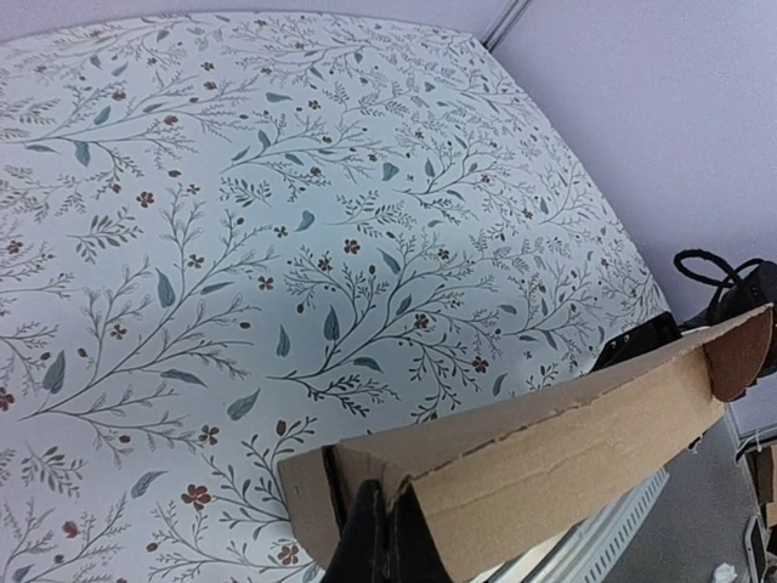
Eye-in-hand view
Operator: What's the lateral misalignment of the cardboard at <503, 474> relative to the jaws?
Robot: right: 1.7 in
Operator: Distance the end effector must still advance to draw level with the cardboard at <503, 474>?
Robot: 1.3 in
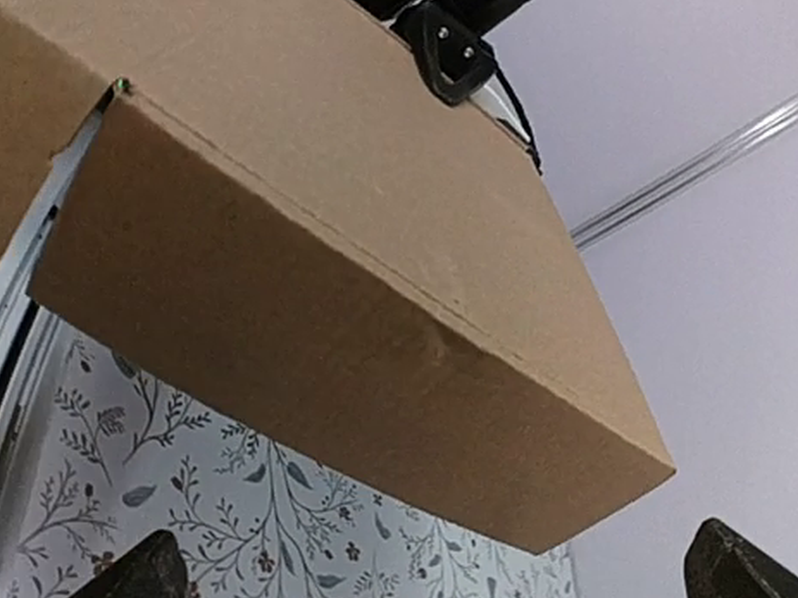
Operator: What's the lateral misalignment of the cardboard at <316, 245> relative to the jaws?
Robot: left: 0.9 in
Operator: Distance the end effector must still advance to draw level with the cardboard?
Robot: 1.7 in
